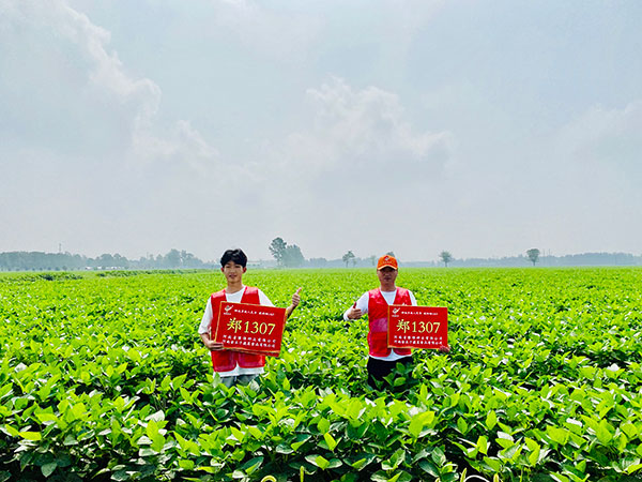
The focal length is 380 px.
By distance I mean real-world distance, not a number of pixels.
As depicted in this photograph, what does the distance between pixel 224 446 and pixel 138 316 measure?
19.1 feet

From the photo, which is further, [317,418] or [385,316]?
[385,316]

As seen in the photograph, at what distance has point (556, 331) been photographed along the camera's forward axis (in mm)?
4961

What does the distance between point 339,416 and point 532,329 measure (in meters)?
4.87

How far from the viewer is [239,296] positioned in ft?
11.1

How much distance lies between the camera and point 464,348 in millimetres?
4594

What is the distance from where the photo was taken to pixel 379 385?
3.26 metres

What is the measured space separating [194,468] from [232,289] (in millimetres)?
1721

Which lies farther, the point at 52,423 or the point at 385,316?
the point at 385,316

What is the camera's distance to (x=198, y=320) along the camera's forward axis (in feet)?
21.8

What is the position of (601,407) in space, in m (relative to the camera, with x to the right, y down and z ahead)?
(1.59, 0.94, 2.14)

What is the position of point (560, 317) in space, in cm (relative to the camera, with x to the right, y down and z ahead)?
(385, 123, 609)

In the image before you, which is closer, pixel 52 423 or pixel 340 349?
pixel 52 423

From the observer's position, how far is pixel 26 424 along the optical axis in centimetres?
227

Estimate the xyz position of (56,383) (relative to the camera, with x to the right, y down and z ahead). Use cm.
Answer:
(-194, 105, 278)

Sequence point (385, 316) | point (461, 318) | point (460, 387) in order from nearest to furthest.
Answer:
point (460, 387), point (385, 316), point (461, 318)

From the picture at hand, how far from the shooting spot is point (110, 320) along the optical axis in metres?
7.34

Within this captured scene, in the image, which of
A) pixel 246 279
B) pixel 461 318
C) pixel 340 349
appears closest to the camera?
pixel 340 349

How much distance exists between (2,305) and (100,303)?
1953mm

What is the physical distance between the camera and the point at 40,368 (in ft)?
10.0

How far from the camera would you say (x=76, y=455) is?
79.3 inches

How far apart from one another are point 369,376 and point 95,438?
2.31 m

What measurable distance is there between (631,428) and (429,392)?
1386 millimetres
